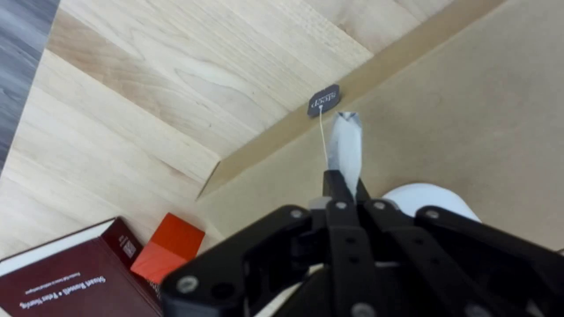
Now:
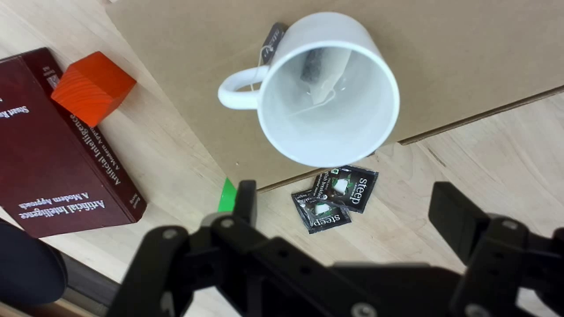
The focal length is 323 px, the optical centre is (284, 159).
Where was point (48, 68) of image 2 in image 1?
[123, 237]
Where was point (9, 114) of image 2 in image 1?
[86, 285]
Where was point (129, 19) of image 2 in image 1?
[217, 209]
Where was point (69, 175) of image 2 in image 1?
out of view
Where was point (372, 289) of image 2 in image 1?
on the gripper
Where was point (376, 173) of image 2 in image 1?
hidden
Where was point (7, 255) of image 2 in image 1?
out of view
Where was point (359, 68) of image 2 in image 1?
hidden
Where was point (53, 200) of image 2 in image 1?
out of view
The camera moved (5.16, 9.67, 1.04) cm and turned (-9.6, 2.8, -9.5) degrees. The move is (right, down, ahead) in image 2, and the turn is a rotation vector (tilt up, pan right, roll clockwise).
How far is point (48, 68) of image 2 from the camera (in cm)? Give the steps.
Match in image 1: (123, 237)
Lens distortion: small
Without the rotation = (123, 237) rotated by (9.6, -2.8, 9.5) degrees = (100, 154)
Disparity in y = 154 - 68 = 86 px
Pixels from centre = 154 - 159 = -5 px
Depth = (focal length * move down - pixels from centre * move ahead) / disparity = (323 * 9.67 - (-5) * 1.04) / 86 = (3123.41 - (-5.2)) / 86 = 3128.61 / 86 = 36.4 cm
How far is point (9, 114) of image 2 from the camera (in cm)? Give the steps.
Match in image 1: (86, 285)
Lens distortion: small
Without the rotation = (86, 285) rotated by (9.6, -2.8, 9.5) degrees = (59, 195)
Disparity in y = 195 - 114 = 81 px
Pixels from centre = 195 - 159 = 36 px
Depth = (focal length * move down - pixels from centre * move ahead) / disparity = (323 * 9.67 - 36 * 1.04) / 81 = (3123.41 - 37.44) / 81 = 3085.97 / 81 = 38.1 cm
